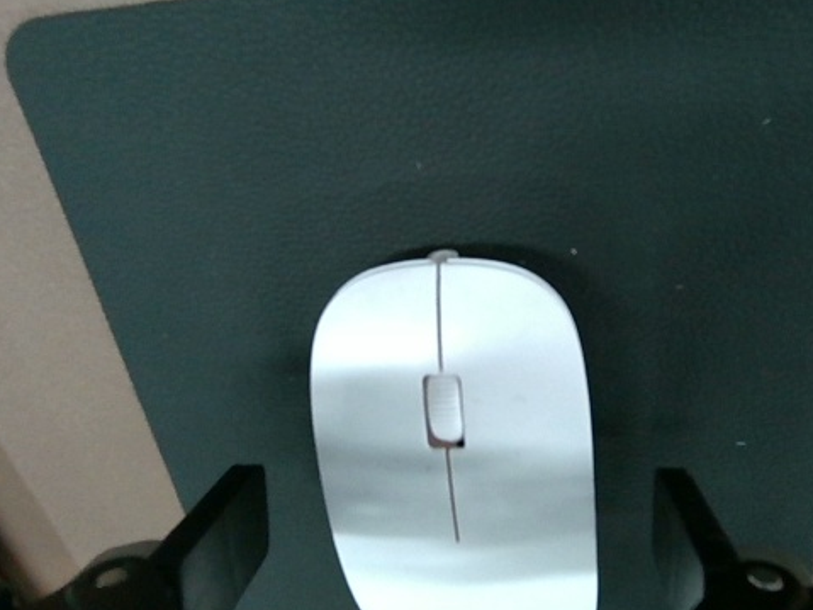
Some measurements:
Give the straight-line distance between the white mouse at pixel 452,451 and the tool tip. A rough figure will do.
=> Estimated at 0.04 m.
